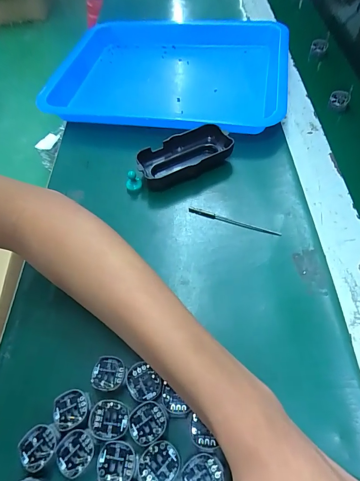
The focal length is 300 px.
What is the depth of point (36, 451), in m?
0.207
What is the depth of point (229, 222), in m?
0.314
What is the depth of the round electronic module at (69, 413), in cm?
22.3
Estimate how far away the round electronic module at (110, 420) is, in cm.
21.7
